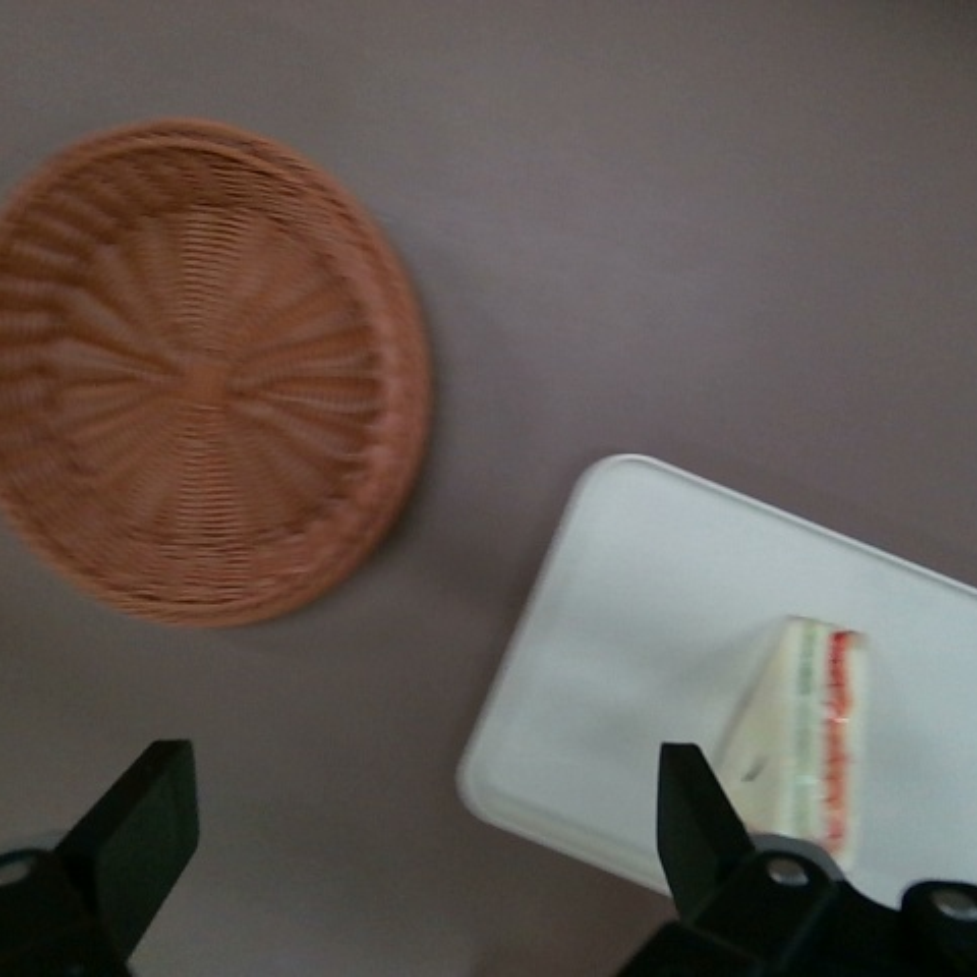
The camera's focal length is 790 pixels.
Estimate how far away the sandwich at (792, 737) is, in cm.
47.4
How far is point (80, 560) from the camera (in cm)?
49.5
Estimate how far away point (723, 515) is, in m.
0.495
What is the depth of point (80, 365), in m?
0.510
